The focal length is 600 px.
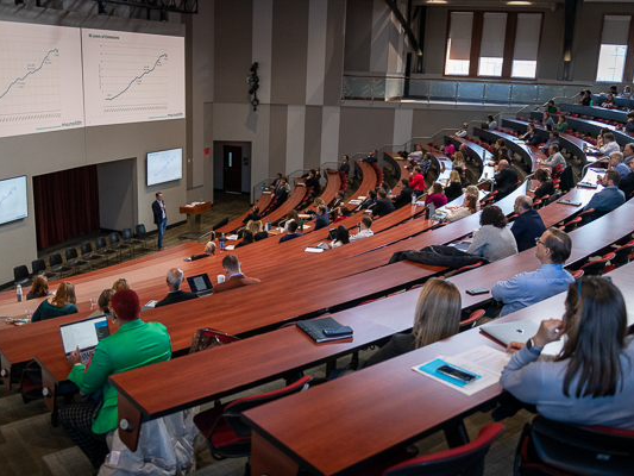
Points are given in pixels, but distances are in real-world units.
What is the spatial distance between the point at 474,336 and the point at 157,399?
1.57 meters

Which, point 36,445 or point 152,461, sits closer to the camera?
point 152,461

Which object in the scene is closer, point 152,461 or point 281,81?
point 152,461

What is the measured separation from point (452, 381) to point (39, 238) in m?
12.9

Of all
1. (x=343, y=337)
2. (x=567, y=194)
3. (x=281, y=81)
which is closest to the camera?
(x=343, y=337)

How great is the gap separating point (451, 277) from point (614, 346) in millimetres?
2235

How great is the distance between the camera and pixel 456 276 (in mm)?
4429

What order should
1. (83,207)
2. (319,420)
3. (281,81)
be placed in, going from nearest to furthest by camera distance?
1. (319,420)
2. (83,207)
3. (281,81)

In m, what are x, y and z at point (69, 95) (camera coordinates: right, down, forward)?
(-5.01, -2.88, 12.10)

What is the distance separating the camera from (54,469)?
3153mm

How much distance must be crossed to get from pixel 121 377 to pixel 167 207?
13.9 meters

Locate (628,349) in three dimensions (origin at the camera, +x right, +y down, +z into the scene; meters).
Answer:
(1.19, 0.43, 2.30)

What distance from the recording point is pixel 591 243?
520cm

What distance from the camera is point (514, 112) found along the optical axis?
1839 cm

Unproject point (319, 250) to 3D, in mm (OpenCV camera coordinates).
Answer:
(31, 166, 7965)

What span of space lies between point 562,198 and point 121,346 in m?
6.33

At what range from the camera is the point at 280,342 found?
3.11 meters

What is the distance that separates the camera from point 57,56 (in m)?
11.7

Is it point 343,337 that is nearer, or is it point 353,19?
point 343,337

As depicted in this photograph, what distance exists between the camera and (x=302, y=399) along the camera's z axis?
94.8 inches

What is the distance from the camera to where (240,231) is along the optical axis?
11966 millimetres

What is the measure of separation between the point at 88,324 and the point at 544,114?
53.1 ft

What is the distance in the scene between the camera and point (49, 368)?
3.29 meters
